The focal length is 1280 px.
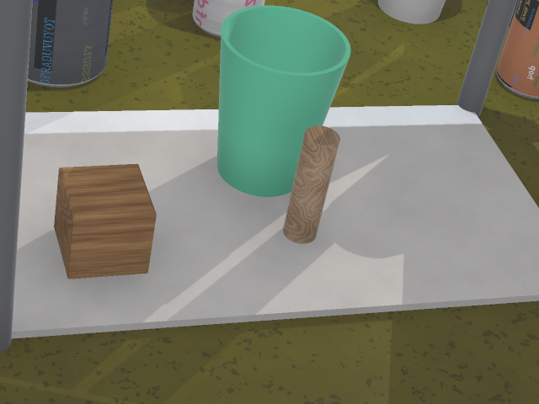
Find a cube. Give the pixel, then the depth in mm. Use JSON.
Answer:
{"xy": [104, 220], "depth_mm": 708}

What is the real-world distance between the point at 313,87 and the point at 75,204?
16.0 cm

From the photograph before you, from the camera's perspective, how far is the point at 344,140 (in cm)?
88.6

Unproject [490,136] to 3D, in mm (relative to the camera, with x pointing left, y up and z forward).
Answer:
(-159, 47, 922)

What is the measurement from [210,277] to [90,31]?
0.215 meters

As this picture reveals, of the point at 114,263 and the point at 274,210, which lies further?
the point at 274,210

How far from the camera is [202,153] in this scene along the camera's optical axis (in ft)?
2.778

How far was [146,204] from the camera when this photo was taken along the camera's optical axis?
72.0cm

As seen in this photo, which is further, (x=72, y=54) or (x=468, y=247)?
(x=72, y=54)

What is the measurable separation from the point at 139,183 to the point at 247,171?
96mm

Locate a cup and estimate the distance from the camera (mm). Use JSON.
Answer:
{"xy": [273, 98], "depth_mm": 763}

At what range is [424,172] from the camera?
0.872m

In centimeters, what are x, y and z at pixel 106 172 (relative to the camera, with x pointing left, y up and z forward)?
(9.4, 1.7, 73.6)

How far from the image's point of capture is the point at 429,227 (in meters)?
0.825

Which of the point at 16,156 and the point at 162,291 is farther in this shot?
the point at 162,291

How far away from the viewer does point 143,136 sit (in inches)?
33.48

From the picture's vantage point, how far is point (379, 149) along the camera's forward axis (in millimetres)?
886

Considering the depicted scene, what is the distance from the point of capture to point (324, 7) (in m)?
1.043

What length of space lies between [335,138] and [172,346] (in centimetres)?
15.5
